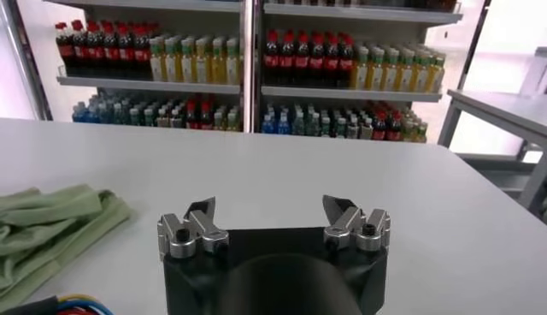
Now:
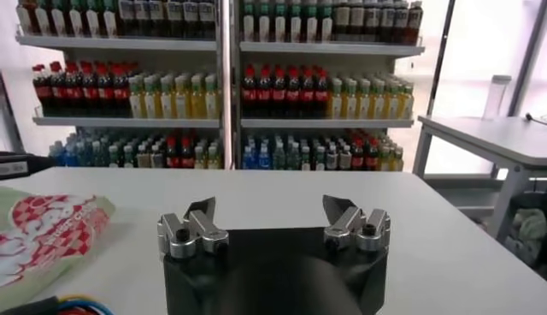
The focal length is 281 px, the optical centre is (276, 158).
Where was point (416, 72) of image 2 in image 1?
[450, 42]
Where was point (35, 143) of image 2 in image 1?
[59, 103]
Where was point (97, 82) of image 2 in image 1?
[118, 42]
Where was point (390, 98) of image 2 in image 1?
[418, 70]
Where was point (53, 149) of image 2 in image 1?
[76, 109]
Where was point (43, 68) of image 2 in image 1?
[65, 26]
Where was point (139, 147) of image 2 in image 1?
[159, 111]
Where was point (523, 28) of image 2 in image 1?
out of view
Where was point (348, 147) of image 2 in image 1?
[370, 120]
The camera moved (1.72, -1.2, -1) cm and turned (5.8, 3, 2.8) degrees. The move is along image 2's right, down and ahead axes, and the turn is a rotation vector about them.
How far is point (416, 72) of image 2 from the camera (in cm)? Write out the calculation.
In image 1: (450, 42)
Lens distortion: small
Without the rotation = (450, 42) rotated by (-5.8, -3, -2.8) degrees = (420, 70)
Parallax in x = 420 - 416 = 4 px, too small to triangulate
Depth ≈ 166.3 cm
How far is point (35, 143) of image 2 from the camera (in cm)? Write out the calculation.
In image 1: (59, 103)
Lens distortion: small
Without the rotation = (59, 103) rotated by (-5.8, -3, -2.8) degrees = (36, 142)
Parallax in x = 36 - 35 = 1 px, too small to triangulate
Depth ≈ 199.0 cm
